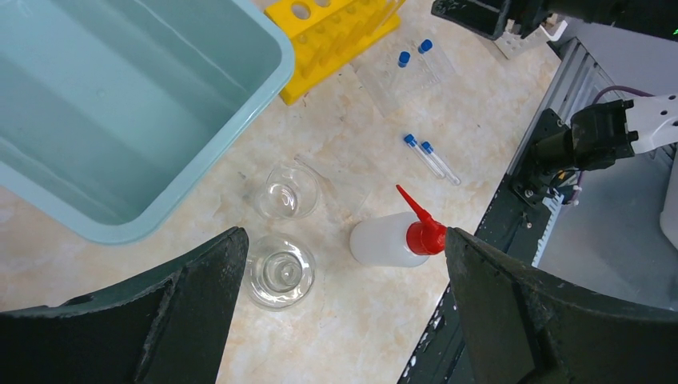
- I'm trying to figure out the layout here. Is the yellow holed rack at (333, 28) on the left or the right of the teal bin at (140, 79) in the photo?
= right
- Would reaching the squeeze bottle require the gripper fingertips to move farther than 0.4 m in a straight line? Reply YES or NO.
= NO.
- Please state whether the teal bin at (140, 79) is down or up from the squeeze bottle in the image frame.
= up
